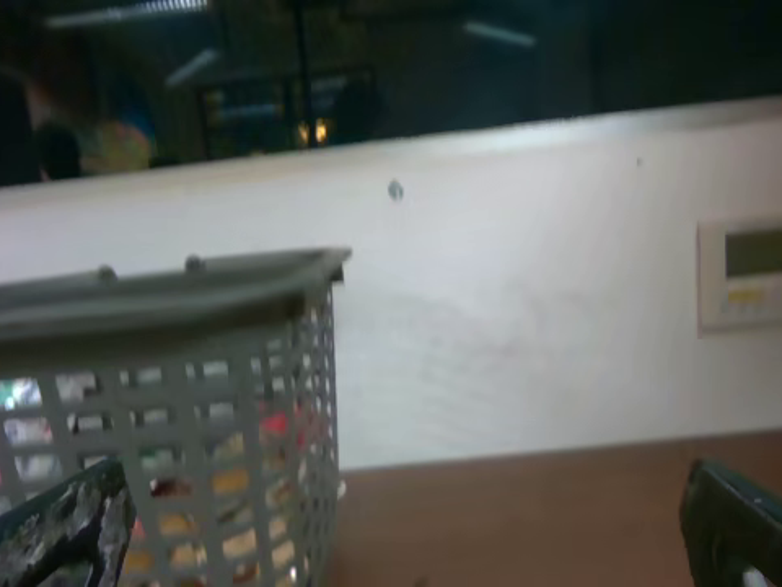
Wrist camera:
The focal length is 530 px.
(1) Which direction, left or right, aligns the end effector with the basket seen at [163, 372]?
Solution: From what I can see, left.
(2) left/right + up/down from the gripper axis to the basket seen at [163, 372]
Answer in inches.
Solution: Shift 5.5 in left and 3.7 in down.
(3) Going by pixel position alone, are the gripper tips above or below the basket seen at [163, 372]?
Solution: The gripper tips appear below the basket seen at [163, 372] in the image.
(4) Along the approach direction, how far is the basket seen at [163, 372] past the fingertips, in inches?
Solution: 7.0 in forward.
